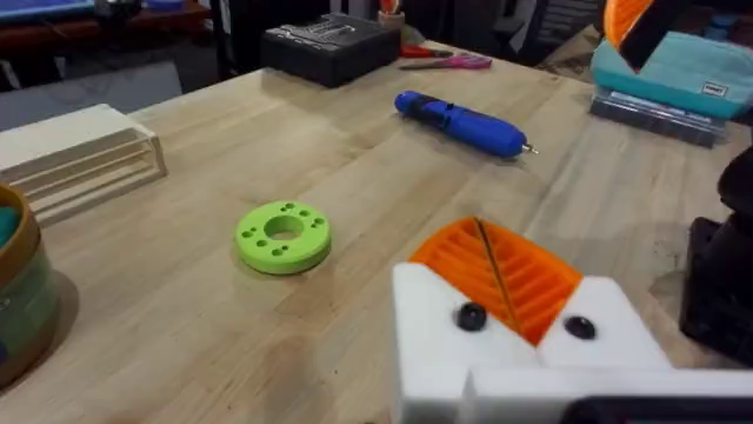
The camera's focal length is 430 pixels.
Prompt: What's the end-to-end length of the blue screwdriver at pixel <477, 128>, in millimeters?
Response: Approximately 220 mm.

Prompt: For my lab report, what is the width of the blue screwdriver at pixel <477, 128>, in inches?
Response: Something like 1.7 in.

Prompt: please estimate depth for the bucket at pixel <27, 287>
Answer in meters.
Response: I'd say 0.274 m.

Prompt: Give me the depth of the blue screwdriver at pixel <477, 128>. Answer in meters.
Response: That's 0.578 m.

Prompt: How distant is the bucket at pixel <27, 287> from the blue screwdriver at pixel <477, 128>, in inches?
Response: It's about 19.7 in.

